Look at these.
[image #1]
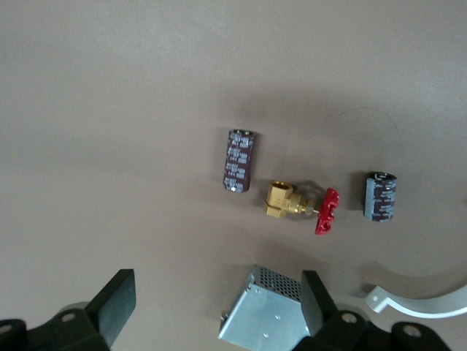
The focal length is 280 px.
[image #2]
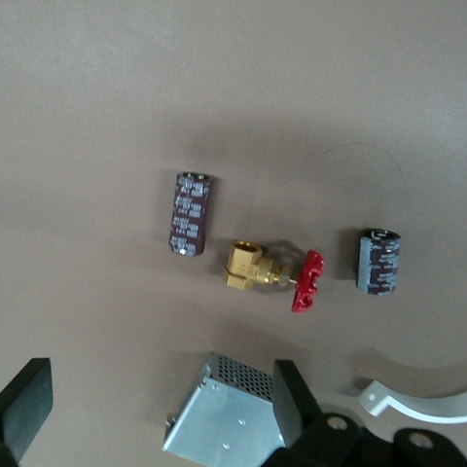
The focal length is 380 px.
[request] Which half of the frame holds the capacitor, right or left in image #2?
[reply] right
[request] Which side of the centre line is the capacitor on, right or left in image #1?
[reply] right
